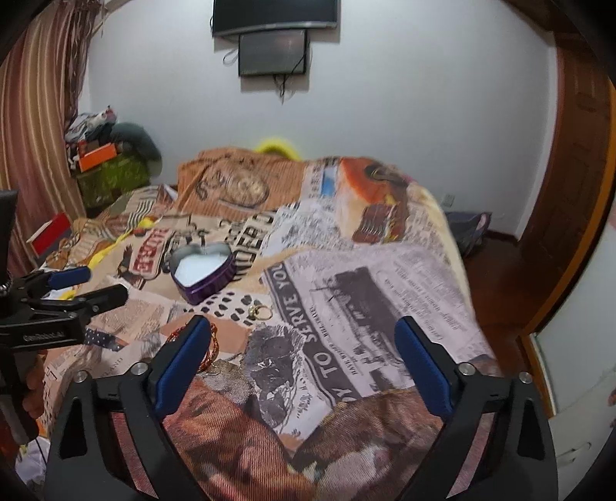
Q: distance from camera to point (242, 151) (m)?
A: 0.764 metres
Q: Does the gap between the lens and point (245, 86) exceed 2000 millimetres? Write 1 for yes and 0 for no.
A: 0
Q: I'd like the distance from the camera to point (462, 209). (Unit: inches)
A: 56.5 inches
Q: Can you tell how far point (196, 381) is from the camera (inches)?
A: 6.5 inches
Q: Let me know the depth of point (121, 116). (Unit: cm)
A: 122.7 centimetres
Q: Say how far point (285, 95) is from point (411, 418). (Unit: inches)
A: 58.4 inches
